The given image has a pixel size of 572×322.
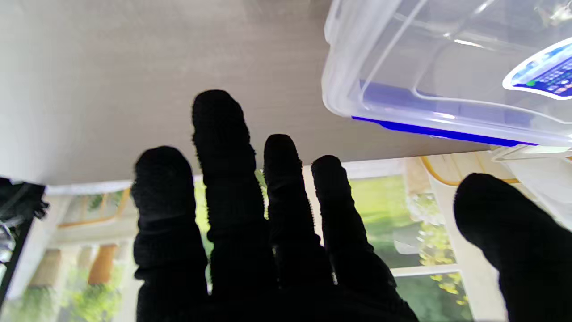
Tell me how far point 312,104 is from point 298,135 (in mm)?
84

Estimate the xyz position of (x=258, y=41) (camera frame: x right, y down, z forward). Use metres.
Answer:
(-0.025, -0.089, 0.185)

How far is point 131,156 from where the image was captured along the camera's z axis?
0.391 metres

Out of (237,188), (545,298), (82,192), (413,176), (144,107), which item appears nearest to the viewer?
(545,298)

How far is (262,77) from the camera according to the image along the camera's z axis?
8.91 inches

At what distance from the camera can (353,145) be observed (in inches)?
16.54

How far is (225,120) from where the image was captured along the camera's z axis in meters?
0.081

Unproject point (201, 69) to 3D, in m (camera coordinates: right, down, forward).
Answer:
(-0.077, -0.077, 0.209)

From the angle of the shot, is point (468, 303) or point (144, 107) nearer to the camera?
point (144, 107)

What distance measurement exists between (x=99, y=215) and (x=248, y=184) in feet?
2.219

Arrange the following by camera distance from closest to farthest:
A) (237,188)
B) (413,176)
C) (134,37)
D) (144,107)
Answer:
(237,188), (134,37), (144,107), (413,176)

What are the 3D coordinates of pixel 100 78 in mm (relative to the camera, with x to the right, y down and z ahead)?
(-164, -69, 208)

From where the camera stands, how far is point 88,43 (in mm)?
171

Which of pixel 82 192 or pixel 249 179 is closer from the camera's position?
pixel 249 179

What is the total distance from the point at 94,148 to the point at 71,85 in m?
0.172

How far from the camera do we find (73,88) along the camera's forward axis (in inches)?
8.53

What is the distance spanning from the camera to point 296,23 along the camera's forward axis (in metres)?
0.172

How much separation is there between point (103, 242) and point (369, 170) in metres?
0.618

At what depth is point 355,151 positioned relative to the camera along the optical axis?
453 mm

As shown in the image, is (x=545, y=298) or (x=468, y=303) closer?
(x=545, y=298)

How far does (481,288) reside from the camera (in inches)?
15.69

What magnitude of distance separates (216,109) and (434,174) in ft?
1.746

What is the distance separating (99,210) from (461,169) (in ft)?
2.705
